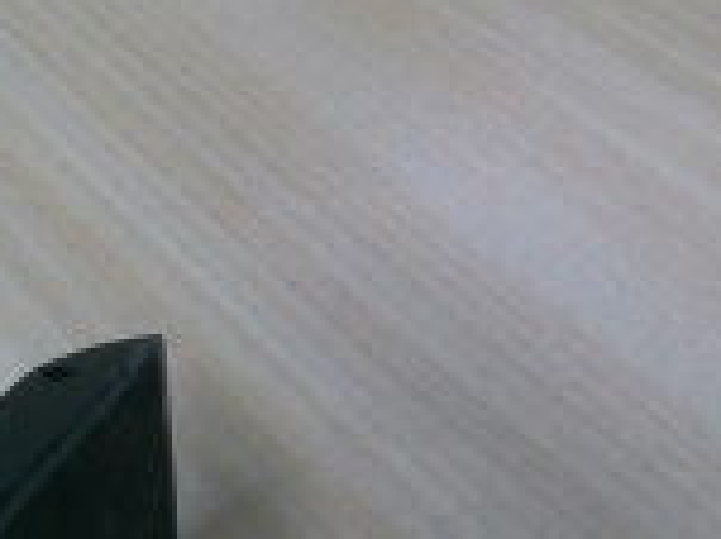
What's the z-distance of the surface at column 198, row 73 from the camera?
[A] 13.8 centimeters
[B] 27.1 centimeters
A
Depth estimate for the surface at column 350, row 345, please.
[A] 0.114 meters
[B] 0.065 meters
A
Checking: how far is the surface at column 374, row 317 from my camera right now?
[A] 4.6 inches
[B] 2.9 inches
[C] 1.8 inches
A
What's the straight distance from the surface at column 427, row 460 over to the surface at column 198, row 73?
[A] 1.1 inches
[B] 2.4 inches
B
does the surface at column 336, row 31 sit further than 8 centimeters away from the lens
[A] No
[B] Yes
B
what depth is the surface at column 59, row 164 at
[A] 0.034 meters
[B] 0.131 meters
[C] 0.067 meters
B
